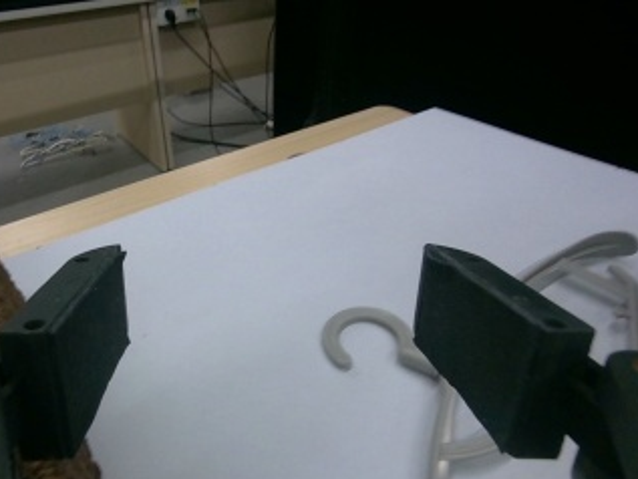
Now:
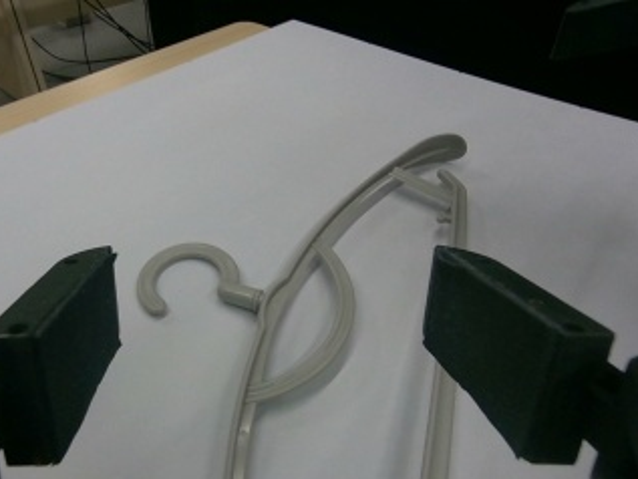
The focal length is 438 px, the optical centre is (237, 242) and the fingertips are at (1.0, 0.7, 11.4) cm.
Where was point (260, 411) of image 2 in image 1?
[451, 469]
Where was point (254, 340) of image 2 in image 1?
[436, 403]
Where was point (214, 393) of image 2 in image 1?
[404, 446]
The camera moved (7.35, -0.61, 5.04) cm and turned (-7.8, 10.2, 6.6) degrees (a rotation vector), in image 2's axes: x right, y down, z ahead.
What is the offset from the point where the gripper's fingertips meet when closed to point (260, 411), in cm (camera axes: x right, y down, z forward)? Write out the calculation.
In image 1: (451, 469)
Lens distortion: small
Without the rotation = (451, 469) rotated by (7.8, -10.2, -6.6) degrees = (371, 367)
Shift in x = 371 - 260 = 111 px
Pixels from centre = 371 - 237 = 134 px
Depth = (focal length × move right - pixels from centre × move ahead) / shift = (438 × 7.35 - 134 × 5.04) / 111 = (3219.3 - 675.36) / 111 = 2543.94 / 111 = 22.9 cm
Right of the camera = (x - centre x) × depth / focal length = (260 - 237) × 22.9 / 438 = 1.2 cm
Down from the camera = (y - centre y) × depth / focal length = (411 - 242) × 22.9 / 438 = 8.8 cm
From the fingertips = (right, down, depth) - fingertips = (1.2, 8.8, 22.9) - (1.0, 0.7, 11.4) = (0.2, 8.1, 11.5) cm
Between the fingers? no
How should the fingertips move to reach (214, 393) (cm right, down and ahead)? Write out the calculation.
In image 1: (404, 446)
Lens distortion: small
Without the rotation = (404, 446) rotated by (7.8, -10.2, -6.6) degrees = (331, 355)
Shift in x = 331 - 214 = 117 px
Pixels from centre = 331 - 237 = 94 px
Depth = (focal length × move right - pixels from centre × move ahead) / shift = (438 × 7.35 - 94 × 5.04) / 117 = (3219.3 - 473.76) / 117 = 2745.54 / 117 = 23.5 cm
Right of the camera = (x - centre x) × depth / focal length = (214 - 237) × 23.5 / 438 = -1.2 cm
Down from the camera = (y - centre y) × depth / focal length = (393 - 242) × 23.5 / 438 = 8.1 cm
From the fingertips = (right, down, depth) - fingertips = (-1.2, 8.1, 23.5) - (1.0, 0.7, 11.4) = (-2.2, 7.4, 12.1) cm
Between the fingers? no
